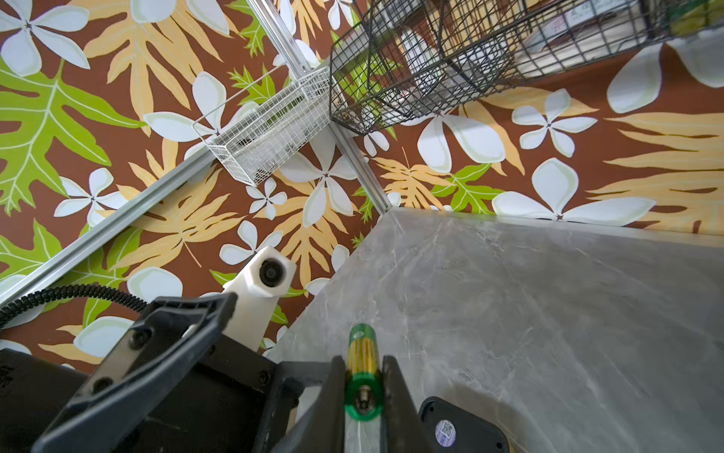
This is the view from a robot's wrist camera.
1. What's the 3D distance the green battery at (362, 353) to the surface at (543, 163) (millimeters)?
450 mm
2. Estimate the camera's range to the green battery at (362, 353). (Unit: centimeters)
9.8 cm
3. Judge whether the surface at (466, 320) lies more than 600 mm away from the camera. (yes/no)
no
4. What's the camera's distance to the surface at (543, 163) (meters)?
0.409 m
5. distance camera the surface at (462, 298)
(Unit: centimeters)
43.0 cm
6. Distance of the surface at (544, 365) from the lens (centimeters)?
30.6 cm
